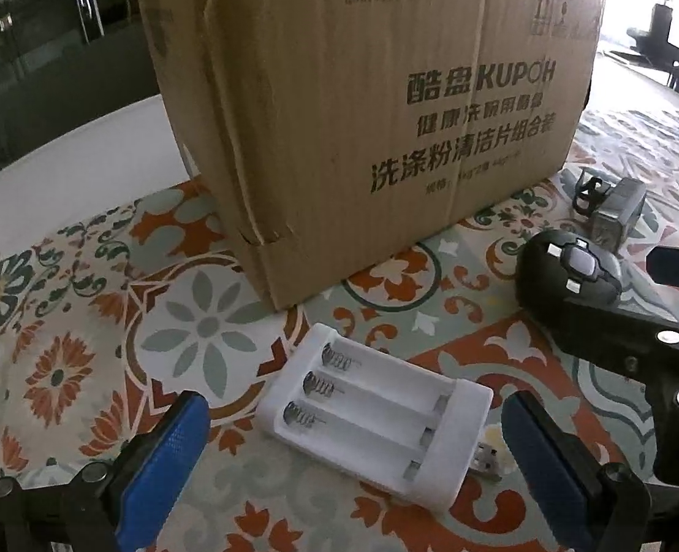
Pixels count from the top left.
What distance separates the spot at column 271, row 505 from the spot at column 428, row 75 in inches?
6.4 in.
the depth at the spot at column 271, row 505 in inches?
4.5 in.
Is the separation between the spot at column 623, row 140 and the camera under 6 in?
No.
Compute the depth of the spot at column 461, row 505 in camera coordinates. Give it in inches.
4.2 in.
Could you estimate how far the spot at column 228, row 112 is from the camera in inches?
3.8 in.
Of the spot at column 428, row 75 and the spot at column 91, row 377, which has the smaller depth?
The spot at column 428, row 75.
Give me the range from the camera to the spot at column 306, row 72. Give it in inches.
3.9 in.
